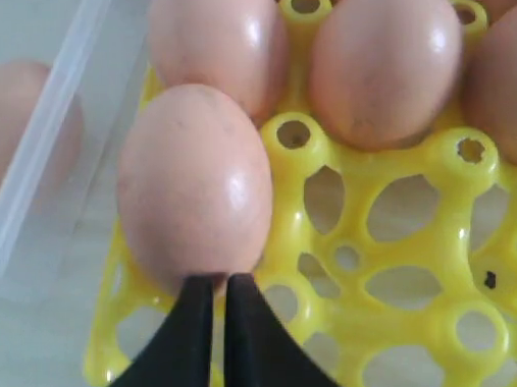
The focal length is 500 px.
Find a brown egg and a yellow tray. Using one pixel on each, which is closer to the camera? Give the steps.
Brown egg: at (388, 46), depth ≈ 13.6 cm
Yellow tray: at (376, 282), depth ≈ 15.9 cm
Compare the depths: 13.6 < 15.9
Closer: brown egg
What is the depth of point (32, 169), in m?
0.142
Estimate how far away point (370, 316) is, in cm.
14.0
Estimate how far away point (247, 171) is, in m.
0.123
